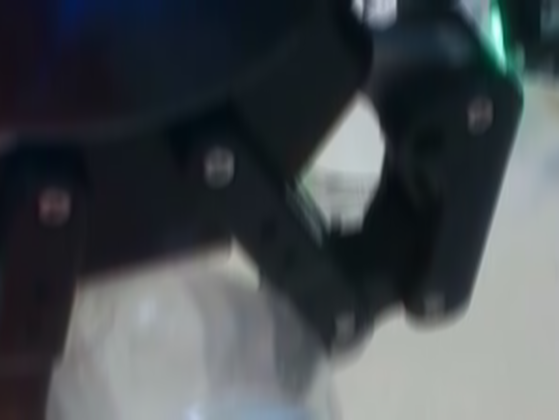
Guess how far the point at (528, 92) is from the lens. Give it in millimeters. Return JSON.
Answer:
{"estimate_mm": 752}
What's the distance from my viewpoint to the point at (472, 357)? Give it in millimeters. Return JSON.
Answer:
{"estimate_mm": 563}
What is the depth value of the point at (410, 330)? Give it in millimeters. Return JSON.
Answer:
{"estimate_mm": 595}
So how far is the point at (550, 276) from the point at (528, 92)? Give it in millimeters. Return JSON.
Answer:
{"estimate_mm": 177}
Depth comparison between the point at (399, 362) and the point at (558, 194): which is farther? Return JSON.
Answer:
{"estimate": "point at (558, 194)"}
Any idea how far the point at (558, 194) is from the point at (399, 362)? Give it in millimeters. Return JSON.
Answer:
{"estimate_mm": 184}
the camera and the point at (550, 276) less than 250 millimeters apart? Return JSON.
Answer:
{"estimate": false}
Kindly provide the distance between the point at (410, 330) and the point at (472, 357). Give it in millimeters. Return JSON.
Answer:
{"estimate_mm": 43}
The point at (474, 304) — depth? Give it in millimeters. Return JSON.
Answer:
{"estimate_mm": 605}
